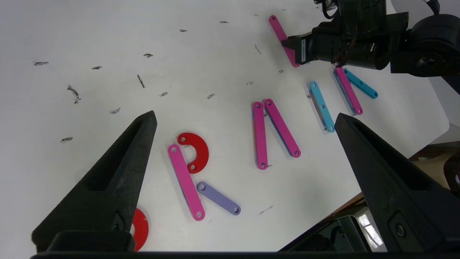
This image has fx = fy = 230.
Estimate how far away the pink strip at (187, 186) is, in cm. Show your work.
Actual span ~ 13.2 cm
Opposite edges: (171, 144), (200, 220)
Apparent span = sqrt((200 - 171)**2 + (220 - 144)**2) = 81 px
Depth = focal length * actual span / apparent span = 230 * 13.2 / 81 = 37.5 cm
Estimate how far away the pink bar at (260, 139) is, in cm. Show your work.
Actual span ~ 13.0 cm
Opposite edges: (257, 101), (263, 169)
Apparent span = sqrt((263 - 257)**2 + (169 - 101)**2) = 68 px
Depth = focal length * actual span / apparent span = 230 * 13.0 / 68 = 44.0 cm
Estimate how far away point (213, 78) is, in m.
0.44
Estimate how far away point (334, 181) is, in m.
0.49
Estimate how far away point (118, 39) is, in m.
0.40
